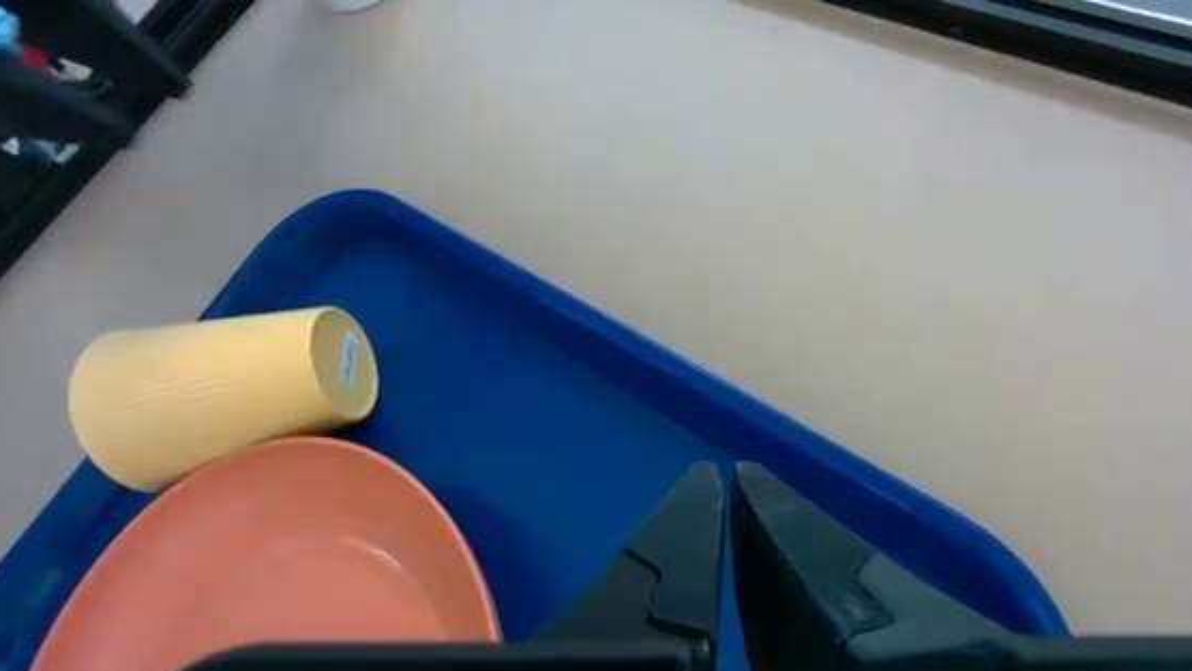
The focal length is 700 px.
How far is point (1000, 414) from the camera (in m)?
0.27
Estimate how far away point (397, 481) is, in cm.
29.2
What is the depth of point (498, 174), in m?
0.38
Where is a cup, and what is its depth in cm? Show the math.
Pixel: (206, 386)
Endpoints: (214, 320), (230, 452)
Apparent size = √((230 - 214)² + (452 - 320)²) = 133 px
True size ≈ 6.0 cm
Depth = focal length × true size / apparent size = 700 × 6.0 / 133 = 31.6 cm
